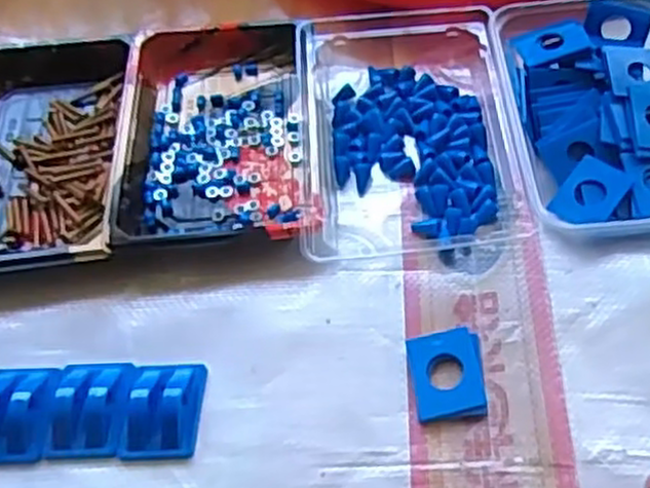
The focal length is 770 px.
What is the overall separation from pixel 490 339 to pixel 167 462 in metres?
0.159

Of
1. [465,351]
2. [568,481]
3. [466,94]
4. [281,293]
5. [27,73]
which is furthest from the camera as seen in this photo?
[27,73]

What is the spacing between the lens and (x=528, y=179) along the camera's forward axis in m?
0.417

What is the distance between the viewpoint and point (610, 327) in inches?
14.71

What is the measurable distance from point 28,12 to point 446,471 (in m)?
0.429

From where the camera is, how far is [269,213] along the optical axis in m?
0.439

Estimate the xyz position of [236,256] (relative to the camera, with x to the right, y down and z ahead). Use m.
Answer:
(-0.044, 0.005, 0.428)

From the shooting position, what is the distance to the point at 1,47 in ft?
1.693

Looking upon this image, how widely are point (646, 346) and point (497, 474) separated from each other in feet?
0.323

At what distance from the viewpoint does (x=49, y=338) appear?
0.417 m

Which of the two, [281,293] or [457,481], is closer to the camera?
[457,481]

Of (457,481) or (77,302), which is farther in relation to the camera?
(77,302)

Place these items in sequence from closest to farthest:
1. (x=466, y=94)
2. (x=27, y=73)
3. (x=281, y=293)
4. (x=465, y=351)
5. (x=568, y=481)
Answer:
(x=568, y=481), (x=465, y=351), (x=281, y=293), (x=466, y=94), (x=27, y=73)

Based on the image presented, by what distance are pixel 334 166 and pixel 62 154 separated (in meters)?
0.160

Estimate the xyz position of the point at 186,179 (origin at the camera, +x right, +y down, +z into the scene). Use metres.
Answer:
(-0.076, -0.038, 0.457)

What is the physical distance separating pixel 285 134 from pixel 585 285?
19.8cm

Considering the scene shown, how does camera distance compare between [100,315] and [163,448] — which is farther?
[100,315]

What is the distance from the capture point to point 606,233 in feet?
1.294

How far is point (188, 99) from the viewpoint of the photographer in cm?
49.2

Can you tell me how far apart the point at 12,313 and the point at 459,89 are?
0.902 feet

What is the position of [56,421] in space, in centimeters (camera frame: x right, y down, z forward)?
(-11.8, 7.9, 38.5)

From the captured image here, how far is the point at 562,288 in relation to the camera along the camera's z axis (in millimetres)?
390

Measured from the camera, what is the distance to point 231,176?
1.495 ft
